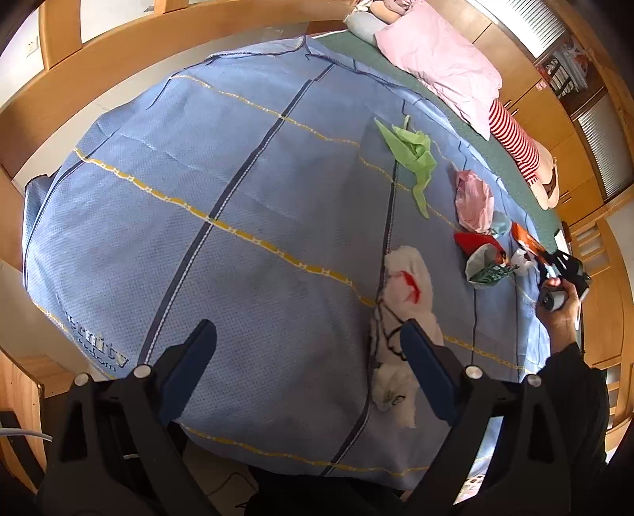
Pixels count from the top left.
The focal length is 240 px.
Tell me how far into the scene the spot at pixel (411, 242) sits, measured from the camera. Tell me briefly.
Roughly 243 mm.

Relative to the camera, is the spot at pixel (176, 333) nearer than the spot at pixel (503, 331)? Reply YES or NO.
YES

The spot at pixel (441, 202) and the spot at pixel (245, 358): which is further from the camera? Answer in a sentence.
The spot at pixel (441, 202) sits farther back.

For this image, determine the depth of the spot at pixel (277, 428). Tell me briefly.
137 mm.

